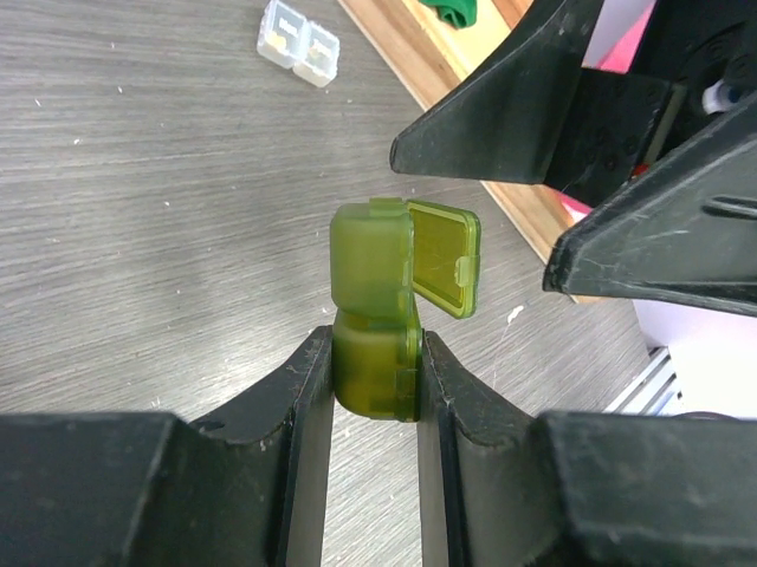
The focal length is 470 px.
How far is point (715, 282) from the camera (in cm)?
11.3
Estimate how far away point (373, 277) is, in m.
0.114
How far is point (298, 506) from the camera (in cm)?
7.8
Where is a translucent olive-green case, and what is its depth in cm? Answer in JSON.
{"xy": [395, 247], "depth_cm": 11.1}
